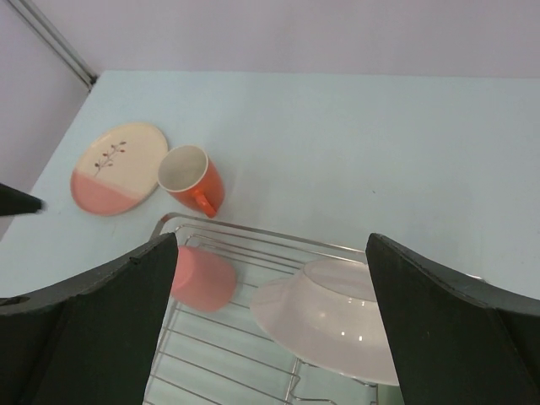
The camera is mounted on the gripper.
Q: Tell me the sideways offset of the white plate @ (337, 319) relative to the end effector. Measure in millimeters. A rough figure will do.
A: I need to move sideways to line up with the white plate @ (337, 319), and the move is 54 mm right.
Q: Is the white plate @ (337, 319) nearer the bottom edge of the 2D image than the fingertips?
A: Yes.
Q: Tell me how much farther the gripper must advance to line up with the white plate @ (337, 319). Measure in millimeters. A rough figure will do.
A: Along where the gripper points, the separation between its tips and the white plate @ (337, 319) is 16 mm.
